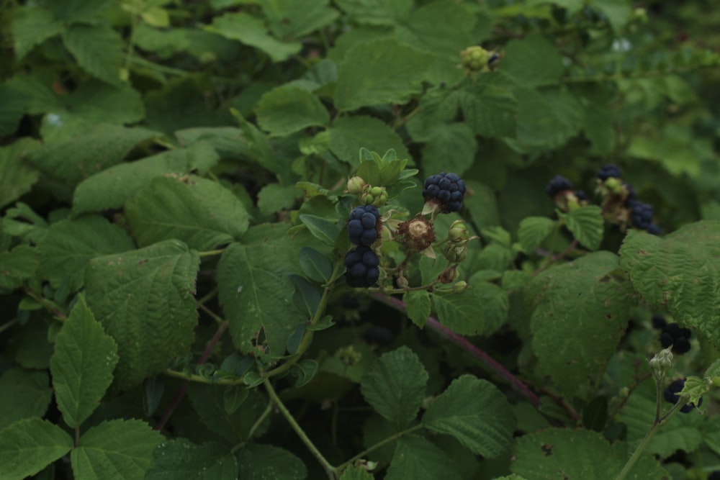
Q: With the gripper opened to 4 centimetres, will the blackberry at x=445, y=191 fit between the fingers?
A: Yes.
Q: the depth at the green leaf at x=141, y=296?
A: 48 centimetres.
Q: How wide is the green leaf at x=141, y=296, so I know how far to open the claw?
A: 7 centimetres.
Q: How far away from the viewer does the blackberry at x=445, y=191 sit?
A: 44 centimetres.
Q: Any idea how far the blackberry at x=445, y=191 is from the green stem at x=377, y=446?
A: 13 centimetres.
